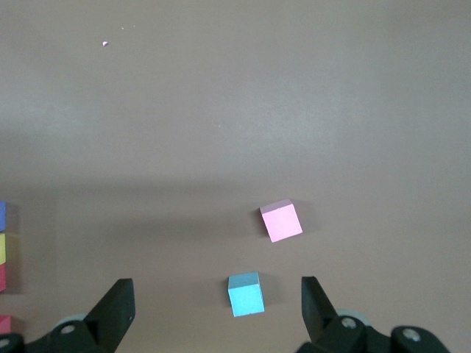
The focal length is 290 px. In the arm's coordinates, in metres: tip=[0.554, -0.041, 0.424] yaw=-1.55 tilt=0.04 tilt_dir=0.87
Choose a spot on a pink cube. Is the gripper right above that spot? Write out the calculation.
Pink cube: at (280, 217)
Going straight down, the gripper lands at: (235, 187)
Error right in the image ≈ 0.084 m
Error up in the image ≈ -0.048 m
Image right, in the arm's axes = (cos(yaw), sin(yaw)) = (cos(-1.55), sin(-1.55)) = (0.021, -1.000)
Image up, in the arm's axes = (-sin(yaw), cos(yaw)) = (1.000, 0.021)
Move = error right × image right + error up × image up = 0.084 × (0.021, -1.000) + (-0.048) × (1.000, 0.021) = (-0.046, -0.085) m
Target = tip + move = (0.554, -0.041) + (-0.046, -0.085) = (0.508, -0.126) m
Distance to move = √((-0.046)² + (-0.085)²) = 0.097 m
Lined up (within 0.02 m)? 0.097 ≥ 0.02, so no
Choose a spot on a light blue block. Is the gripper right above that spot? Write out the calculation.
Light blue block: at (246, 296)
Going straight down, the gripper lands at: (235, 187)
Error right in the image ≈ 0.018 m
Error up in the image ≈ -0.203 m
Image right, in the arm's axes = (cos(yaw), sin(yaw)) = (cos(-1.55), sin(-1.55)) = (0.021, -1.000)
Image up, in the arm's axes = (-sin(yaw), cos(yaw)) = (1.000, 0.021)
Move = error right × image right + error up × image up = 0.018 × (0.021, -1.000) + (-0.203) × (1.000, 0.021) = (-0.203, -0.022) m
Target = tip + move = (0.554, -0.041) + (-0.203, -0.022) = (0.351, -0.063) m
Distance to move = √((-0.203)² + (-0.022)²) = 0.204 m
Lined up (within 0.02 m)? 0.204 ≥ 0.02, so no
